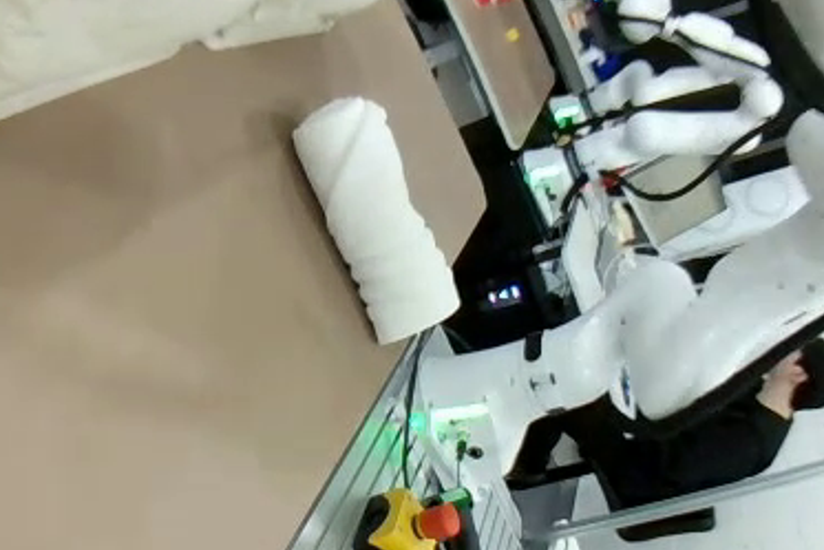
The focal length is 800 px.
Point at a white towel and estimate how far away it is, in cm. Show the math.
Location: (376, 215)
Endpoints: (329, 105), (422, 329)
Apparent span = √((422 - 329)² + (329 - 105)²) = 243 px
Actual span ≈ 20.7 cm
Distance = focal length · actual span / apparent span = 800 · 20.7 / 243 = 68.1 cm
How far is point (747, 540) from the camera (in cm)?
314.9
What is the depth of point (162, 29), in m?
0.41
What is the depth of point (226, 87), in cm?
60.3
